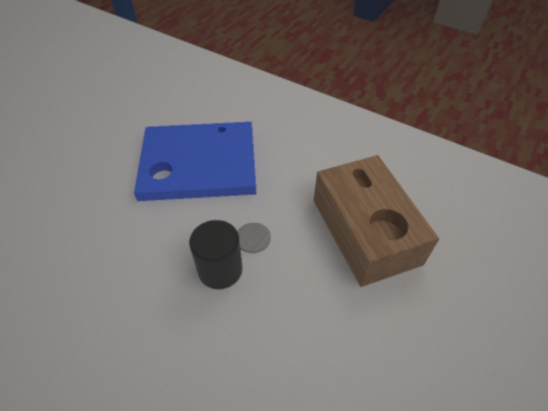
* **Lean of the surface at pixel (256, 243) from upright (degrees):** 90
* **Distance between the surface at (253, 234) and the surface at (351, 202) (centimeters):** 7
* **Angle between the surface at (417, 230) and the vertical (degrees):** 90
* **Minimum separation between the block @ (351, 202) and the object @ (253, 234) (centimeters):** 4
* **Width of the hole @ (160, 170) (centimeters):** 2
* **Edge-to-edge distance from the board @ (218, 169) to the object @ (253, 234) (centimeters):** 3
